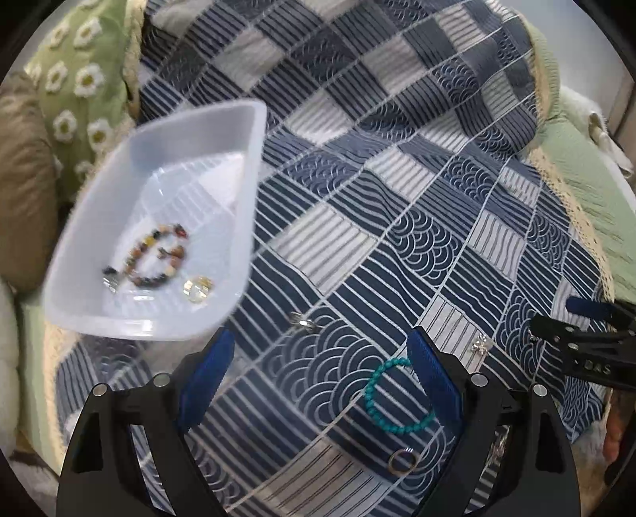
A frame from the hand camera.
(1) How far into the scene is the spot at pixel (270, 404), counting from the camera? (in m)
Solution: The spot at pixel (270, 404) sits about 0.153 m away.
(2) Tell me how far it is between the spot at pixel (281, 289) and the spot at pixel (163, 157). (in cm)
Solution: Around 26.8 cm.
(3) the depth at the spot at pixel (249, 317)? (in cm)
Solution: Maybe 18.4 cm.
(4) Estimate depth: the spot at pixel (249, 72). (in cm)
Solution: The spot at pixel (249, 72) sits about 25.0 cm away.
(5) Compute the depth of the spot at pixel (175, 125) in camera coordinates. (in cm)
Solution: Roughly 24.7 cm.
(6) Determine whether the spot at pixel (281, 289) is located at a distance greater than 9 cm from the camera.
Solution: Yep
